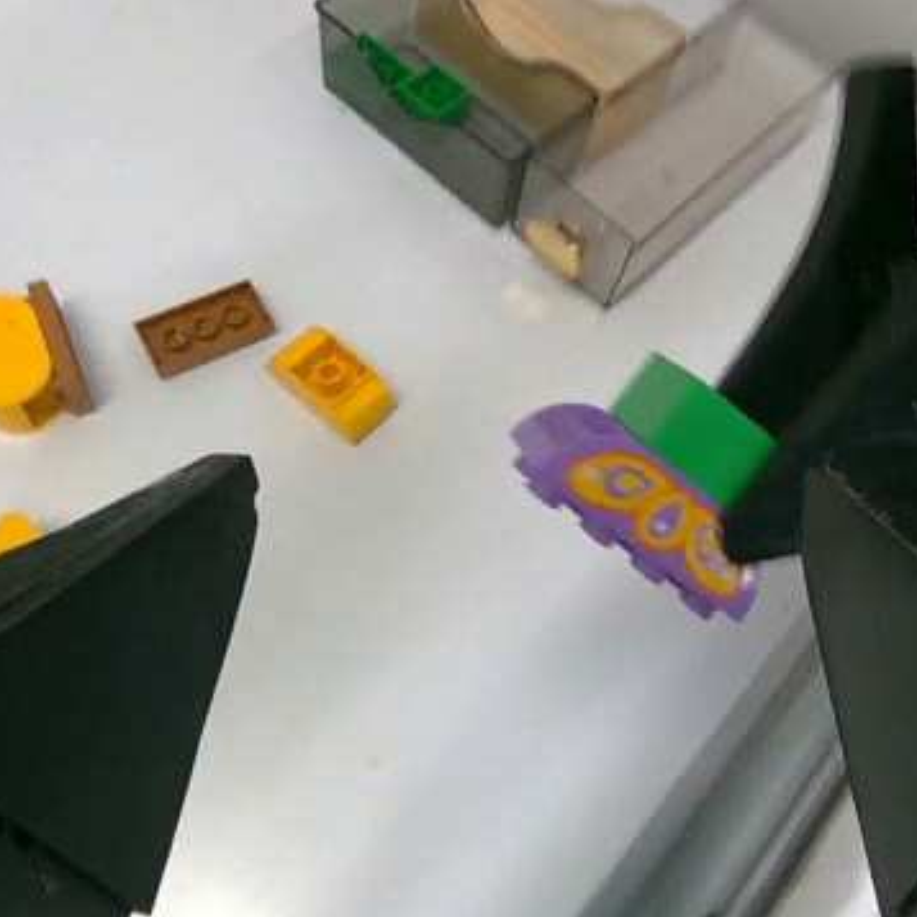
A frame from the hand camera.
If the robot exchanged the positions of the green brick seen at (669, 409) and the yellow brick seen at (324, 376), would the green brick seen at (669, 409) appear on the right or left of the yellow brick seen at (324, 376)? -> Left
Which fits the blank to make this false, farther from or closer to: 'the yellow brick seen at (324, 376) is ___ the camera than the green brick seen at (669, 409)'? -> Closer to
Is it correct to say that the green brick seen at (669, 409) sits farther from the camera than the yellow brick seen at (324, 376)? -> No
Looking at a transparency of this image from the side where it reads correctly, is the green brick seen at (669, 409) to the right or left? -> Right
